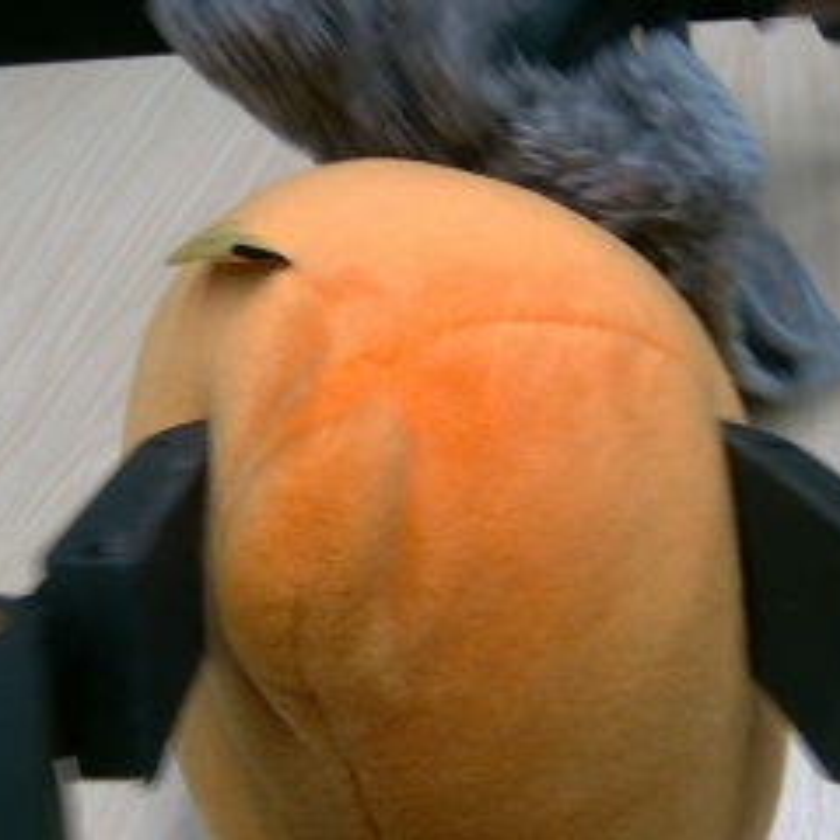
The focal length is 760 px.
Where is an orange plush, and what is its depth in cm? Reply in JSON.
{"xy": [446, 365], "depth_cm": 8.2}
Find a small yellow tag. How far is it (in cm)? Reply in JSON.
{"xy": [225, 243], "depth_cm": 9.9}
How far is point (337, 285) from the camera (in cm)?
8.7
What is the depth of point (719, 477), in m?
0.09
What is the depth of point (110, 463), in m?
0.24
